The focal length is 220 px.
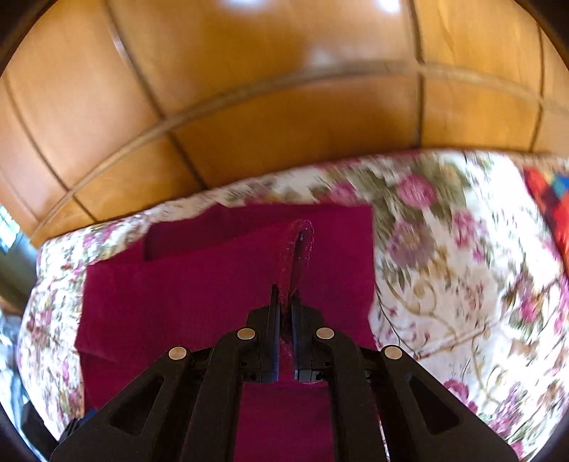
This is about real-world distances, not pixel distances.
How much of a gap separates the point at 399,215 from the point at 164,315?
0.910 feet

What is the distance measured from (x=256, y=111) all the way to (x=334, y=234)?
0.686 ft

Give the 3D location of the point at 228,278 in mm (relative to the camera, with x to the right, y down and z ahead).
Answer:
(-52, 38, 198)

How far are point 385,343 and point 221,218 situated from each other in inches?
8.79

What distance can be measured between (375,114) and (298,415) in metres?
0.373

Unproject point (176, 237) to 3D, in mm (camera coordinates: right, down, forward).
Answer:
(-148, -1, 275)

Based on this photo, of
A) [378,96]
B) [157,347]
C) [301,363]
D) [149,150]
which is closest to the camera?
[301,363]

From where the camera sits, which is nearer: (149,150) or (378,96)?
(378,96)

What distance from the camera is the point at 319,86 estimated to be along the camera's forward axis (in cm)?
24.2

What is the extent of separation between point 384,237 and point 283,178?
0.519 feet

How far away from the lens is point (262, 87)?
0.797ft

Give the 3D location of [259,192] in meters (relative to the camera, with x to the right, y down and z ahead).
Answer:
(-0.035, -0.062, 0.297)

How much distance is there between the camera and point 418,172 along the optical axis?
24.3cm

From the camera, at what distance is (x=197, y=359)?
0.221 feet

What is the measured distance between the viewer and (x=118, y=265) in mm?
252

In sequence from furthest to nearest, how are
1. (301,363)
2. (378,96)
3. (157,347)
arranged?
(378,96) > (157,347) > (301,363)

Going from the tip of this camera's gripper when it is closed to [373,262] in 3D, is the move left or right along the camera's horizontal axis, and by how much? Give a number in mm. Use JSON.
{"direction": "right", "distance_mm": 77}

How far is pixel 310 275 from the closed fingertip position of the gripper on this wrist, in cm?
5.3

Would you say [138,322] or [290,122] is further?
[290,122]

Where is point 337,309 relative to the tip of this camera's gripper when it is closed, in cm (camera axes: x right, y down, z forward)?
(4.0, 1.9, 3.2)

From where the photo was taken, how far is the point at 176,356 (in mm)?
61

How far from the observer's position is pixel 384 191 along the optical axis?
9.62 inches

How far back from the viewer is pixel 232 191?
31.8 centimetres

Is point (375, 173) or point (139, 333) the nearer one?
point (139, 333)

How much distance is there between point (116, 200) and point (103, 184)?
53 mm

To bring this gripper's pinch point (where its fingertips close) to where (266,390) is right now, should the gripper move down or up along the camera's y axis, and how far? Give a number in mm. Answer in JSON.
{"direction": "down", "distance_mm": 88}

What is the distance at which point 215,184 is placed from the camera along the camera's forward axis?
0.374 meters
